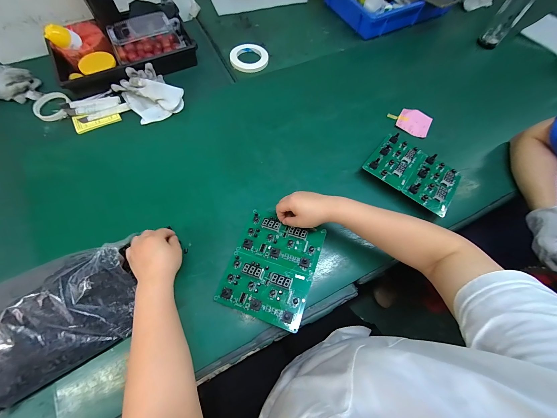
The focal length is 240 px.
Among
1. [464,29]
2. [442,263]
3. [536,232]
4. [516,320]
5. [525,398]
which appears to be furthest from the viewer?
[464,29]

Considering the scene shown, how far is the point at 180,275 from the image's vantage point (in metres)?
0.460

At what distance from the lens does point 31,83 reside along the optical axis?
2.126 ft

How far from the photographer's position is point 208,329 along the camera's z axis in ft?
1.414

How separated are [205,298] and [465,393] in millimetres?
386

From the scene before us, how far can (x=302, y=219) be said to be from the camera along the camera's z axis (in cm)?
44.0

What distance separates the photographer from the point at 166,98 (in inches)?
24.84

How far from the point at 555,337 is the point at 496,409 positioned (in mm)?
82

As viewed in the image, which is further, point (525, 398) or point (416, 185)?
point (416, 185)

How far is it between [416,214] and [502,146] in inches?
14.24

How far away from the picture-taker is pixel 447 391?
0.214 m

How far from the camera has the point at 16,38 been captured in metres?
0.698

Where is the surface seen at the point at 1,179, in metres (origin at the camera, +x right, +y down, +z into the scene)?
(-0.645, -0.068, 0.548)

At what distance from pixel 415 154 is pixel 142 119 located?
70.4cm

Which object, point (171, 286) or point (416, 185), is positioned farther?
point (416, 185)

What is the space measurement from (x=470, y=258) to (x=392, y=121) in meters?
0.451

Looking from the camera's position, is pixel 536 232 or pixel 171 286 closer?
pixel 171 286

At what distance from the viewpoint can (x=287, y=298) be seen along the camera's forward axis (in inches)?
16.95

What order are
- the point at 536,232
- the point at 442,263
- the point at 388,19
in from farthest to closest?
the point at 388,19 → the point at 536,232 → the point at 442,263

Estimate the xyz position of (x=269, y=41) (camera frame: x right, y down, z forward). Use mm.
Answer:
(-31, -561, 789)

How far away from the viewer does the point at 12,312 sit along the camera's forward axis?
359 millimetres

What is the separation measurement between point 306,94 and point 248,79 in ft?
0.596

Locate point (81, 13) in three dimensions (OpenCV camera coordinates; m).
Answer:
(-0.602, -0.599, 0.721)
